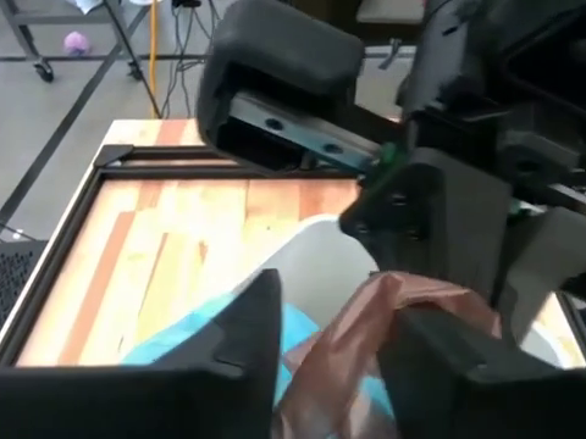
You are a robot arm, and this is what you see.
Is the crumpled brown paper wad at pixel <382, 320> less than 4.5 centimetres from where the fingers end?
Yes
